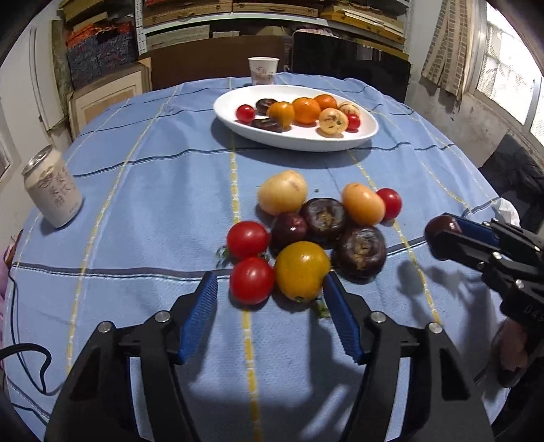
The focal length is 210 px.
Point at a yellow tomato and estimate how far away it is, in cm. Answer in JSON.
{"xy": [303, 264], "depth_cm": 12.2}
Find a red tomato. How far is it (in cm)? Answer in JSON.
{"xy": [252, 278], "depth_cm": 12.2}
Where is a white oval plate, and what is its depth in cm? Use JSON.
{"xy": [297, 138], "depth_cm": 20.5}
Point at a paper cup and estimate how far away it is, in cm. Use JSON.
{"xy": [263, 68], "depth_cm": 39.0}
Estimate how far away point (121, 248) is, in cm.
15.5
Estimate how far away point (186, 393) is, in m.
0.091
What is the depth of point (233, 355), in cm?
11.1
